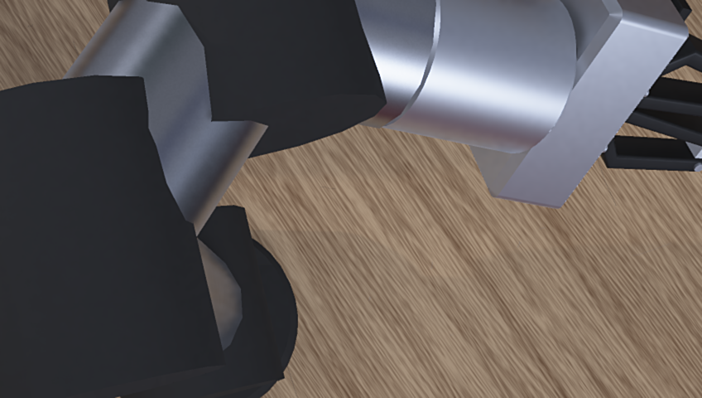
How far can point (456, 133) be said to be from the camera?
625mm

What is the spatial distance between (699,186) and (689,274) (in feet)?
0.20

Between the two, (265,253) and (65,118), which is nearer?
(65,118)

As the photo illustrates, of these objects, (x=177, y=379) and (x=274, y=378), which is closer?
(x=177, y=379)

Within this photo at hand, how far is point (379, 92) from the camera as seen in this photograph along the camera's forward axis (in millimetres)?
572

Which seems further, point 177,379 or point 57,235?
point 177,379

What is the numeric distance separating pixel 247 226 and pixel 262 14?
1.204 feet

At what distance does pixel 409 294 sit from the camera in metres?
1.01

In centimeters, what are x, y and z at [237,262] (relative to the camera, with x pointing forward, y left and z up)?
(86.7, 6.6, -3.7)

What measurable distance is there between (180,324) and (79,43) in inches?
21.99

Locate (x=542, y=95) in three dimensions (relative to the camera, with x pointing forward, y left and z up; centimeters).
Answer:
(62.1, -7.9, 4.3)

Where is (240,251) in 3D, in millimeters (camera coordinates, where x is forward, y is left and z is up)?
(872, 64, -31)

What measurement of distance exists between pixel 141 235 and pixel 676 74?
0.61 metres

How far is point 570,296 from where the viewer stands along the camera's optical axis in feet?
3.31

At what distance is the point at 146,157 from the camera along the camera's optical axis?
52.0 centimetres

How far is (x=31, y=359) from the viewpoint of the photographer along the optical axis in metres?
0.49

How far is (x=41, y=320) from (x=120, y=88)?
0.09 metres

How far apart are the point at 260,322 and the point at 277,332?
104 mm

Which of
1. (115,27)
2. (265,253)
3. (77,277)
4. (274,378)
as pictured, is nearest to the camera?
(77,277)

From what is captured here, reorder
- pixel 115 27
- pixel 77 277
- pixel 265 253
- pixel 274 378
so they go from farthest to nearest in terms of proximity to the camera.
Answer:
pixel 265 253 > pixel 274 378 > pixel 115 27 > pixel 77 277

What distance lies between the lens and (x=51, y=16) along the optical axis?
1036 mm

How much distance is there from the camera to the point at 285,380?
39.44 inches

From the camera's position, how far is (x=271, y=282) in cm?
97.6
